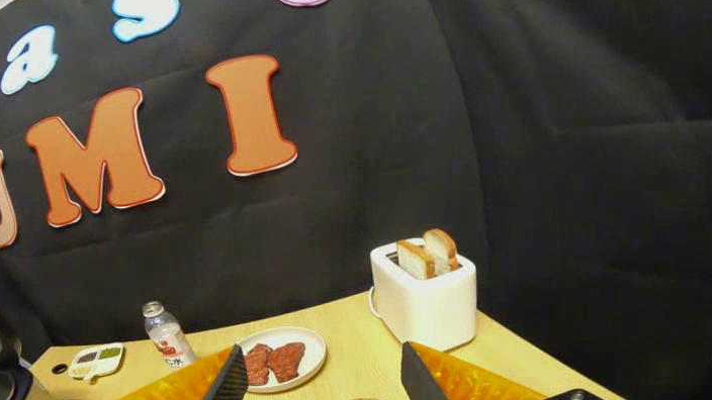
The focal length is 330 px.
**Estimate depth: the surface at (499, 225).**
That's 77.4 cm.

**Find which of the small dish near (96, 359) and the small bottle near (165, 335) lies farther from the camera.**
The small dish, it's more distant.

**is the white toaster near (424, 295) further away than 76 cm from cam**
Nope

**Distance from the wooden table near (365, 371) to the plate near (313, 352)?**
approx 10.9 cm

